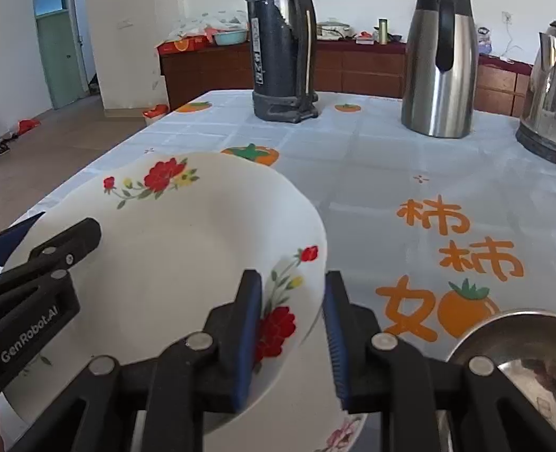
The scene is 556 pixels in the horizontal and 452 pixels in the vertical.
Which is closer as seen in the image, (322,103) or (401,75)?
(322,103)

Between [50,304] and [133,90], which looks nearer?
[50,304]

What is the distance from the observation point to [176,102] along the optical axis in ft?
8.676

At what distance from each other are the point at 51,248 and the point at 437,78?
52.1 cm

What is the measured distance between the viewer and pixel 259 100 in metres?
0.553

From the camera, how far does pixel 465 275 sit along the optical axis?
239 millimetres

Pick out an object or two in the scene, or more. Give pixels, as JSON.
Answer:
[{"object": "steel bowl", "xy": [545, 366]}]

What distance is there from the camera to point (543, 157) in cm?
39.9

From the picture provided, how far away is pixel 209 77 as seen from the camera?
2375 mm

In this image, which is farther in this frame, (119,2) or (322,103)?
(119,2)

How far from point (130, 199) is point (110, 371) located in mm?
144

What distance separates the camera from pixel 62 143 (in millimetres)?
3056

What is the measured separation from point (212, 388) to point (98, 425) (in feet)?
0.092

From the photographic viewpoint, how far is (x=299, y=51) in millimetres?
474

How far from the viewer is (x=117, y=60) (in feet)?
10.088

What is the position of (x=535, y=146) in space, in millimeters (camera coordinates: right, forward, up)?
(439, 410, 125)

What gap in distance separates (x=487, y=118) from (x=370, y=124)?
0.933ft

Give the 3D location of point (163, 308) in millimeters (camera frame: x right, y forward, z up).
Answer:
(-59, 158, -44)
